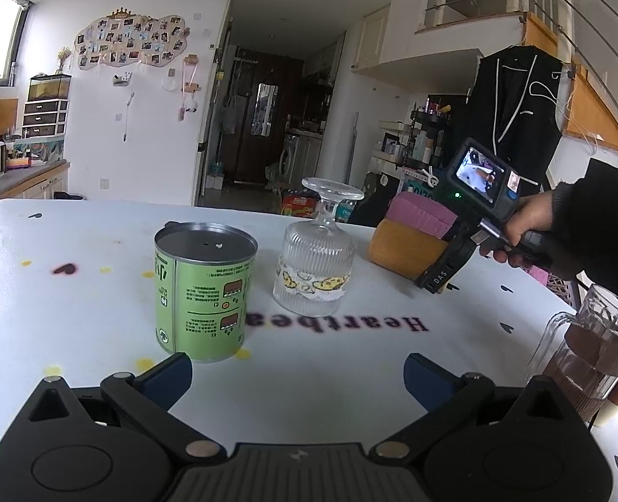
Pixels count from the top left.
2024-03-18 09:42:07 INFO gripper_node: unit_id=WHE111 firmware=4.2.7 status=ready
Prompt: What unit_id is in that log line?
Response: WHE111

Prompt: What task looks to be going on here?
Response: Handling or sorting tabletop items with a gripper

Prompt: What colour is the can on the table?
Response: The can is green with a bare metal rim.

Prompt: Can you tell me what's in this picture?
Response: A gripper's two dark fingers face a white table with a can, an upside-down stemmed glass, a brown cylindrical object and a glass mug, while a hand on the right holds a device with a lit screen, with a home interior behind.

Prompt: How far does the camera sit from the point at (286, 200)?
Response: around 2.67 m

Prompt: Do you think the point at (411, 92) or the tumbler near (406, 250) is closer to the camera?
Response: the tumbler near (406, 250)

